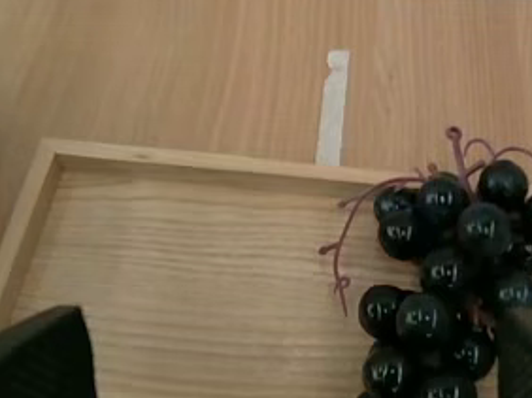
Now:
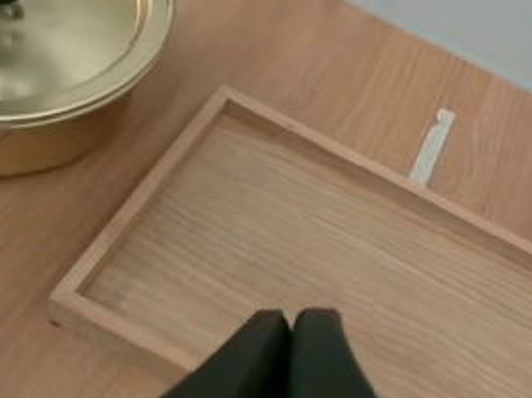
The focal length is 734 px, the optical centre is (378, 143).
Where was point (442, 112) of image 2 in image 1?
[332, 55]
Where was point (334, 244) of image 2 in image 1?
[249, 279]
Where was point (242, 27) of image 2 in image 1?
[57, 49]
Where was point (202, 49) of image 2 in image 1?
[16, 98]
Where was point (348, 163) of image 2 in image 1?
[230, 173]
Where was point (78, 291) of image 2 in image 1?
out of view
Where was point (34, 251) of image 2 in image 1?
out of view
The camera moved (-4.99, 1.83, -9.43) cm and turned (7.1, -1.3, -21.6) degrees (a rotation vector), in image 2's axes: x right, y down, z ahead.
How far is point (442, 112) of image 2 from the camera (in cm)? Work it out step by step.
Same point in image 1: (332, 55)
Lens distortion: small
With the camera's turn undone = (332, 55) rotated by (-7.1, 1.3, 21.6) degrees = (367, 137)
Shift in x = 367 - 442 = -75 px
Pixels from centre = 367 - 378 = -11 px
Depth = (focal length · move right - pixels from centre · move ahead) / shift = (734 · (-4.99) - (-11) · (-9.43)) / (-75) = (-3662.66 - 103.73) / (-75) = -3766.39 / (-75) = 50.2 cm
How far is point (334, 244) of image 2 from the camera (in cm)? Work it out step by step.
Same point in image 1: (249, 279)
Lens distortion: small
With the camera's turn undone = (249, 279) rotated by (-7.1, 1.3, 21.6) degrees = (204, 317)
Shift in x = 204 - 334 = -130 px
Pixels from centre = 204 - 378 = -174 px
Depth = (focal length · move right - pixels from centre · move ahead) / shift = (734 · (-4.99) - (-174) · (-9.43)) / (-130) = (-3662.66 - 1640.82) / (-130) = -5303.48 / (-130) = 40.8 cm
